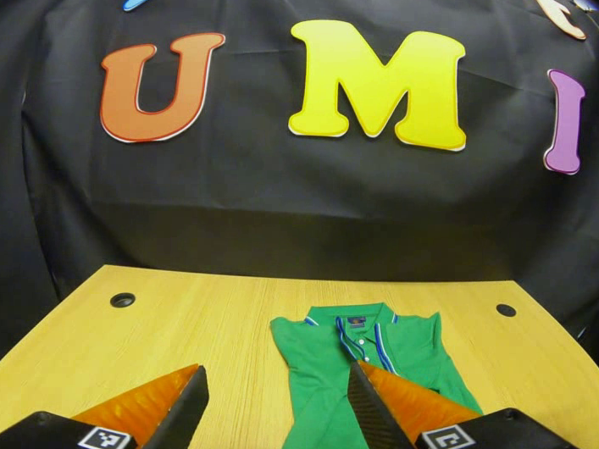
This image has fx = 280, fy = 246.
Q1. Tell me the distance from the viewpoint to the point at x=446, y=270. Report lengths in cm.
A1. 56.3 centimeters

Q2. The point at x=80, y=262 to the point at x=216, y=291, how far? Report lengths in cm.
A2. 41.7 centimeters

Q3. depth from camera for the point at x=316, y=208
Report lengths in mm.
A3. 513 millimeters

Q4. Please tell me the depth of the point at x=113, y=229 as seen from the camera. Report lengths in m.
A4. 0.517 meters

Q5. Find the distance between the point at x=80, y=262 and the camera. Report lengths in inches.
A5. 21.4 inches

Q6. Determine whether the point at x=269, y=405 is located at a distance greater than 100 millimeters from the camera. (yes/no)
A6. yes

